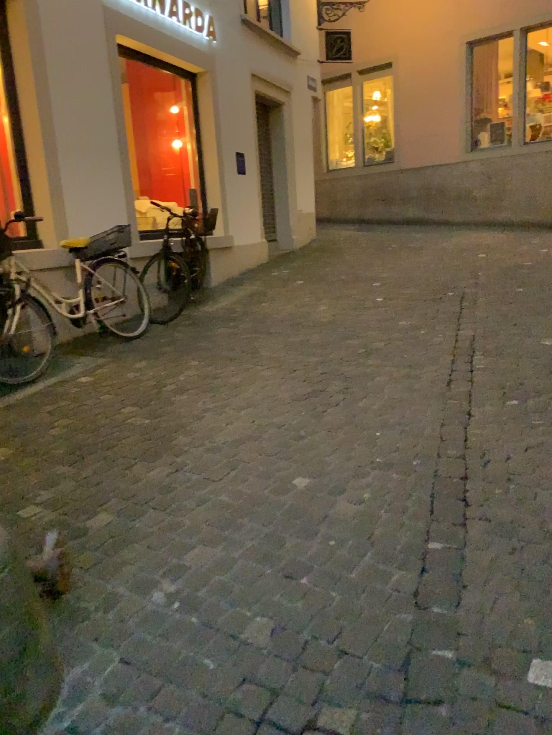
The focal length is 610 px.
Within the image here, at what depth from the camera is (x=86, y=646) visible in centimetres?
185

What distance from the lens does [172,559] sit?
224 cm

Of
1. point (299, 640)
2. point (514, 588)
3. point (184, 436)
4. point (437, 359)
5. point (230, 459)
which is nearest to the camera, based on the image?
point (299, 640)

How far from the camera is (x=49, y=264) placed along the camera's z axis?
468 centimetres

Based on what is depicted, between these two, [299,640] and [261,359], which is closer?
[299,640]

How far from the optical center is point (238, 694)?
165 centimetres

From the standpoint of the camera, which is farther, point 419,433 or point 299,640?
point 419,433

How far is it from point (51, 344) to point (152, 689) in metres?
3.54

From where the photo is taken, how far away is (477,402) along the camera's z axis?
11.4 ft

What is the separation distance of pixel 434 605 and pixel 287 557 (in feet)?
1.78

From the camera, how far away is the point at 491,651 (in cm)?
174

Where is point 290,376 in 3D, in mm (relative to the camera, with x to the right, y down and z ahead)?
(105, 112, 4090)

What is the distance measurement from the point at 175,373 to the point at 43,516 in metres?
1.83

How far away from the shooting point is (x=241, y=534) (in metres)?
2.38

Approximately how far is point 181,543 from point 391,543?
2.62 ft

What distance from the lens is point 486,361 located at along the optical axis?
413 cm

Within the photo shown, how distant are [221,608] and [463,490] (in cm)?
117

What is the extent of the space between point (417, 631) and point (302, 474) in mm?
1058

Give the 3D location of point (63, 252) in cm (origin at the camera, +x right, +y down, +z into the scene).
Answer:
(-170, -86, 489)

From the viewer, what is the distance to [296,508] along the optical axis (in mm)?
2537

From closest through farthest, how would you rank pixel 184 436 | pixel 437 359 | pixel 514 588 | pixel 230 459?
1. pixel 514 588
2. pixel 230 459
3. pixel 184 436
4. pixel 437 359

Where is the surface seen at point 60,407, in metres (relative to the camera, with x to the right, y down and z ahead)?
(-1.30, 0.29, 3.69)

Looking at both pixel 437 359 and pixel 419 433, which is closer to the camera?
pixel 419 433
